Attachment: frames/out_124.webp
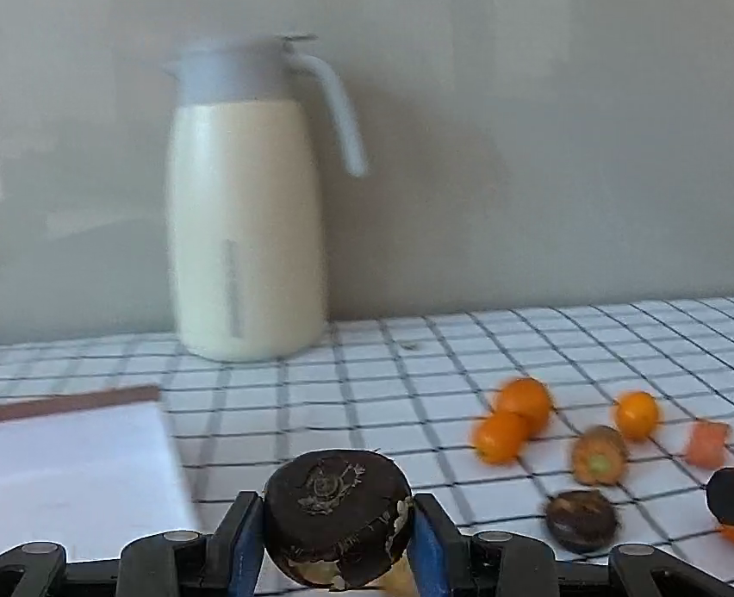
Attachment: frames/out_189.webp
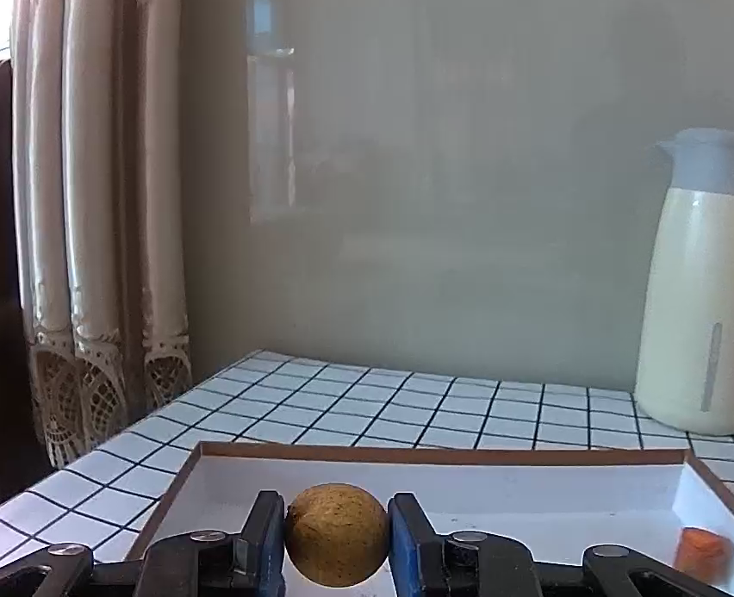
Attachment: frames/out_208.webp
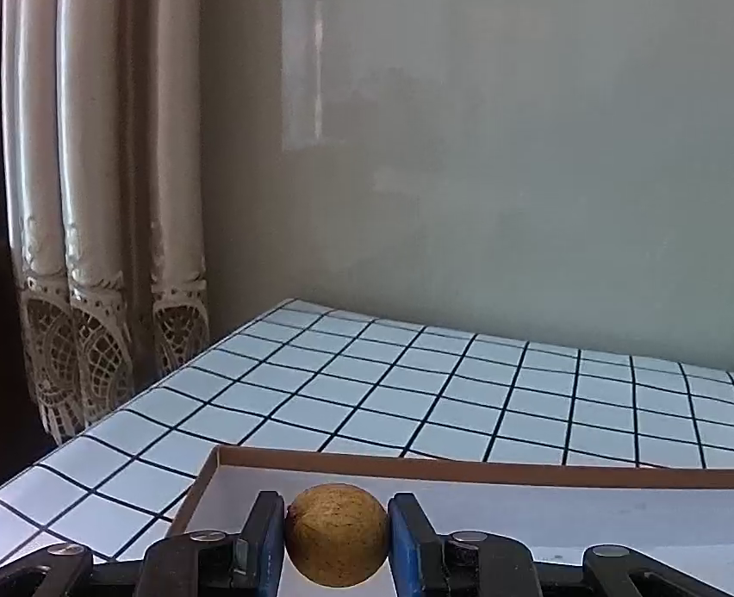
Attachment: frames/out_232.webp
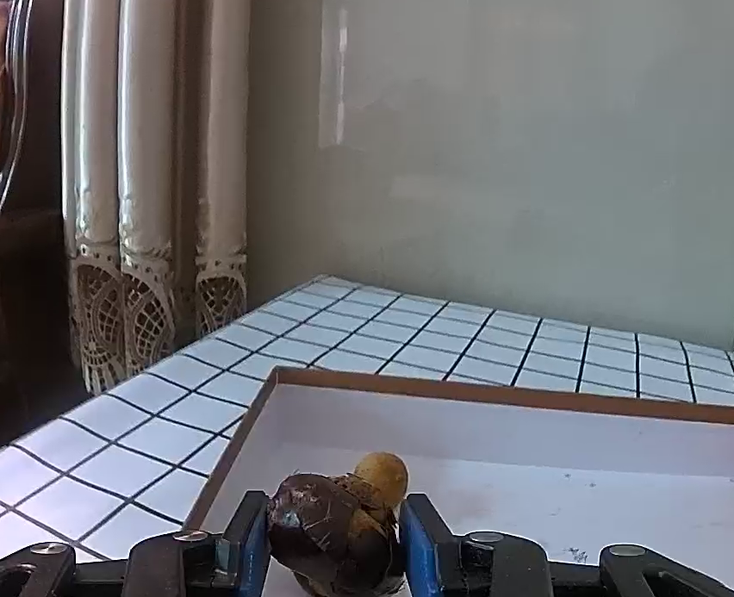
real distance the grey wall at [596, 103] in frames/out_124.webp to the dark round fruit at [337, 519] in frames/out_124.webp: 0.626 m
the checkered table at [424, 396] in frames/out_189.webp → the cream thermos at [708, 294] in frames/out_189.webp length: 0.290 m
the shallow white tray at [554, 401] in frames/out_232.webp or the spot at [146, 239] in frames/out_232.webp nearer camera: the shallow white tray at [554, 401] in frames/out_232.webp
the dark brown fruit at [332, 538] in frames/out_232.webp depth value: 0.130 m
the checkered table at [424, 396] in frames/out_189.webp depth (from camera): 0.630 m
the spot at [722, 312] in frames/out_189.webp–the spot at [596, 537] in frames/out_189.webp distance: 0.255 m
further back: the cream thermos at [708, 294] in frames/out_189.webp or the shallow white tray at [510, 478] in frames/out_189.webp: the cream thermos
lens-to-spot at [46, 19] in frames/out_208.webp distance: 0.512 m
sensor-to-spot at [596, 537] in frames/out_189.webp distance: 0.370 m
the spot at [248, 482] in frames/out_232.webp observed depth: 0.278 m
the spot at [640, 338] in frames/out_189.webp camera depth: 0.649 m
